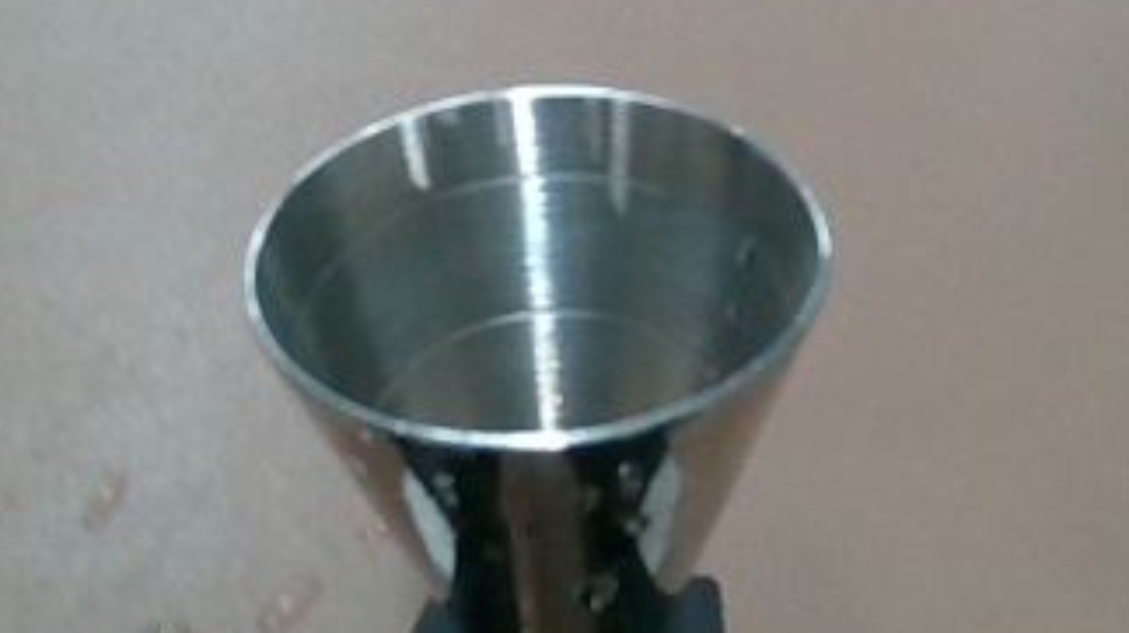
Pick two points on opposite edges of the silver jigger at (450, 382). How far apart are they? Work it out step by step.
Physical size ≈ 4.3 cm
Endpoints: (250, 304), (725, 490)
Apparent size = √((725 − 250)² + (490 − 304)²) = 510 px
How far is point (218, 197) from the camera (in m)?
0.276
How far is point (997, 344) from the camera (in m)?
0.283
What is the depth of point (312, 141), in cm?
29.2
